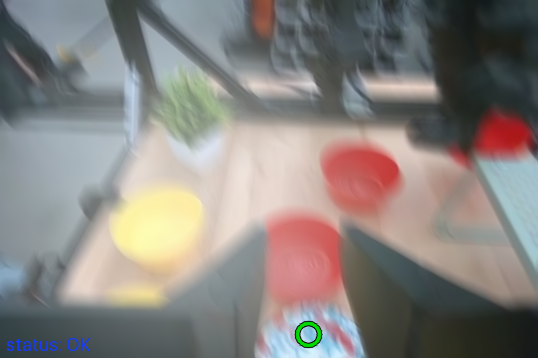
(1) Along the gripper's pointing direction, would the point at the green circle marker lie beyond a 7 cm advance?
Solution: yes
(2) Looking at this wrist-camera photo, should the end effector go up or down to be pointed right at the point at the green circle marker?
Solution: down
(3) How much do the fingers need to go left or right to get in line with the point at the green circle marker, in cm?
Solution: 3.0 cm right
